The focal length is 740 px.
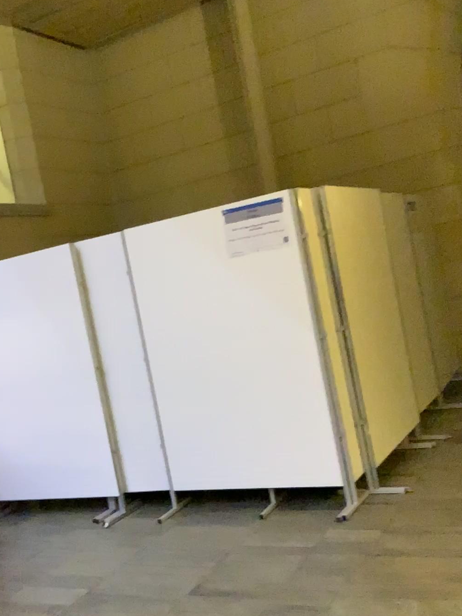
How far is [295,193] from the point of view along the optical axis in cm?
453

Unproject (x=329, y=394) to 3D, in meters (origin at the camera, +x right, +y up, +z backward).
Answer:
(0.59, -0.52, -4.45)

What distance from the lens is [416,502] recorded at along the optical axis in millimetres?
4313

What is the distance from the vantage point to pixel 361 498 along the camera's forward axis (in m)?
4.51

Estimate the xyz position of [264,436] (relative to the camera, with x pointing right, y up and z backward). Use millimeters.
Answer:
(207, -799, -4633)

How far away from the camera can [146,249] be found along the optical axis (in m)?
4.84

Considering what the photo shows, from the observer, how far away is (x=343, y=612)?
314cm

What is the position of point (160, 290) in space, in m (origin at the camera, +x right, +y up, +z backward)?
(-0.46, 0.11, -4.82)

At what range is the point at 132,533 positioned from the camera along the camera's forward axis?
4.63 metres

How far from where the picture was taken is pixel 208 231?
464cm

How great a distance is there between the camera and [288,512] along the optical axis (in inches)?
178

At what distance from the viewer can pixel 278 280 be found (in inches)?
176
